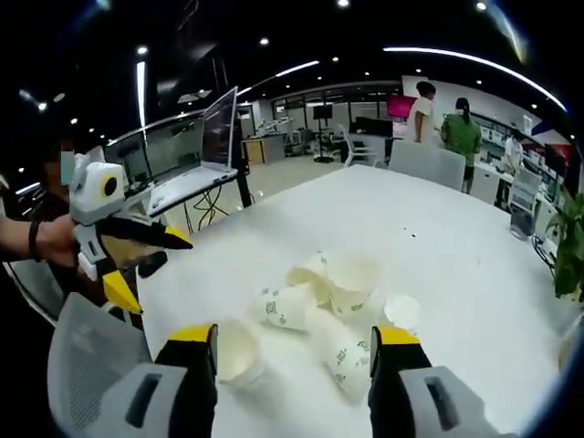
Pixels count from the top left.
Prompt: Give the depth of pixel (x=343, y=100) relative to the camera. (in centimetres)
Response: 412.7 cm

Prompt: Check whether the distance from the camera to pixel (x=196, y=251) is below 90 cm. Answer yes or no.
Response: Yes

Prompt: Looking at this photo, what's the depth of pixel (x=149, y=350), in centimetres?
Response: 22.4 cm

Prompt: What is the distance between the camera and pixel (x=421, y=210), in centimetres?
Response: 54.3 cm

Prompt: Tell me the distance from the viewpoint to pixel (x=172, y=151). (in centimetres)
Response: 442.0 cm

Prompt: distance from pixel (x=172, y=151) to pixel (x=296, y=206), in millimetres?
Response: 5649 mm

